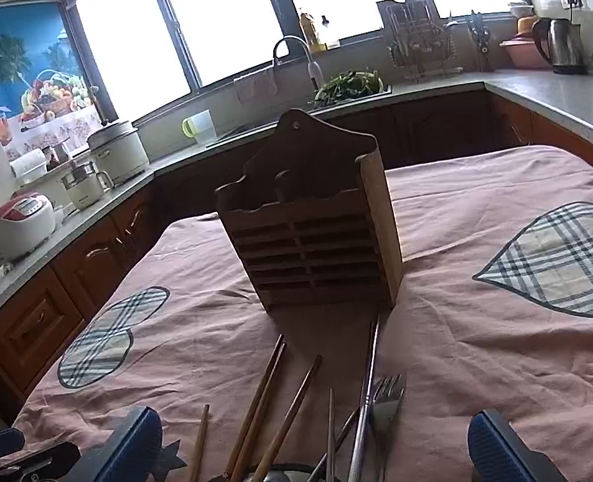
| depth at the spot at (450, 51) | 1466 millimetres |
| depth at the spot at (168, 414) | 296 millimetres |
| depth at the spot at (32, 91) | 1734 millimetres |
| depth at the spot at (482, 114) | 1225 millimetres |
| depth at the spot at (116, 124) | 1701 millimetres |
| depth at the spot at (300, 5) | 1849 millimetres |
